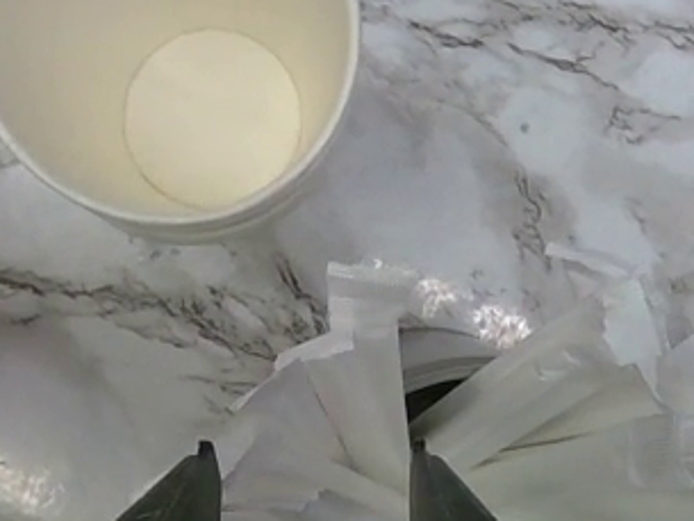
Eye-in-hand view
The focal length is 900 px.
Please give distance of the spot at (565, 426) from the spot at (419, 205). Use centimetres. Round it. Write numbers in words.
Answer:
Eighteen centimetres.
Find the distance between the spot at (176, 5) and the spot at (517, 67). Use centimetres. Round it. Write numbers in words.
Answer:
Fifteen centimetres.
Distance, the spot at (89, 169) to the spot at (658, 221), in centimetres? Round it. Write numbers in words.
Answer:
Twenty-three centimetres.
